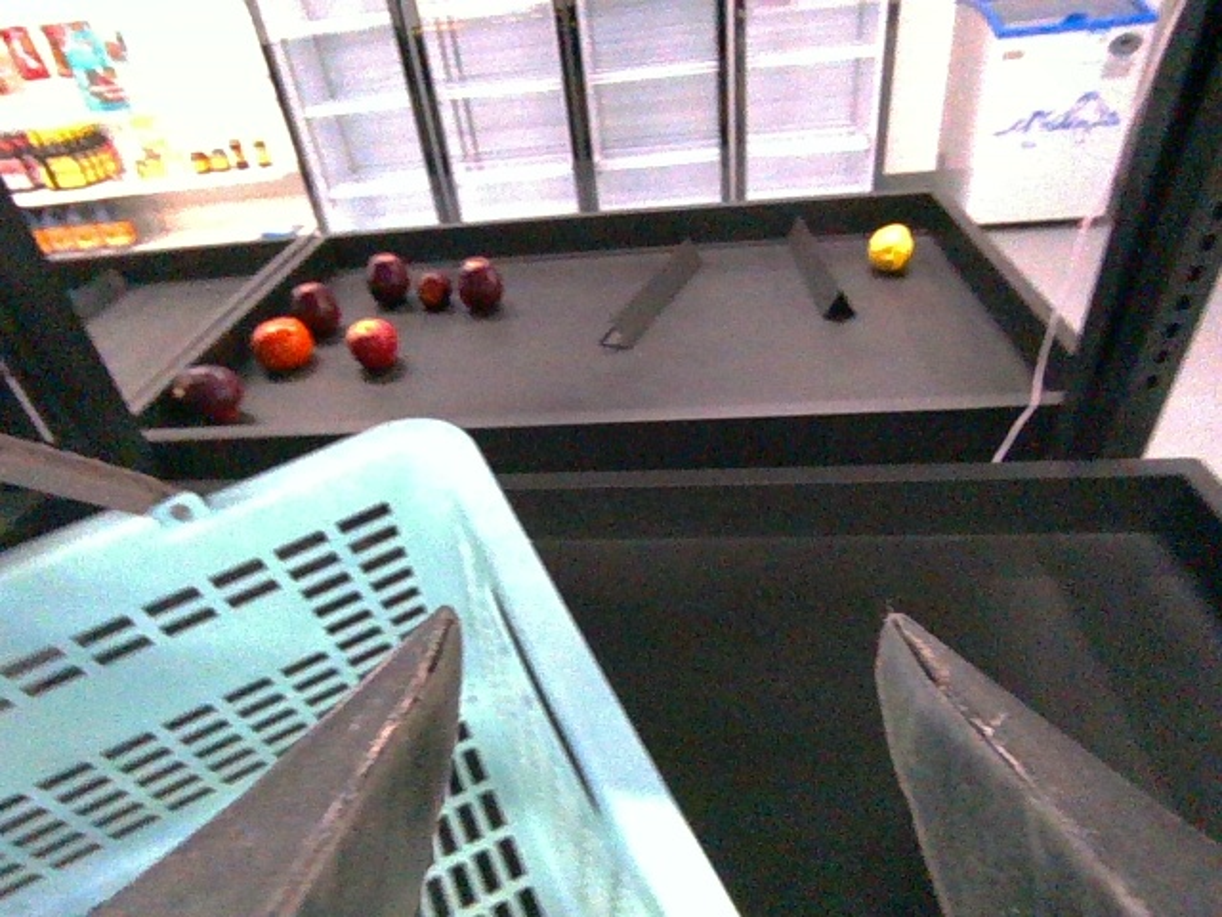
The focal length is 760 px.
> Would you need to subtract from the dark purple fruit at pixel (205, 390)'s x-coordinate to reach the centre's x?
no
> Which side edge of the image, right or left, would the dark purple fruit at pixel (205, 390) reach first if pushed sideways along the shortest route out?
left
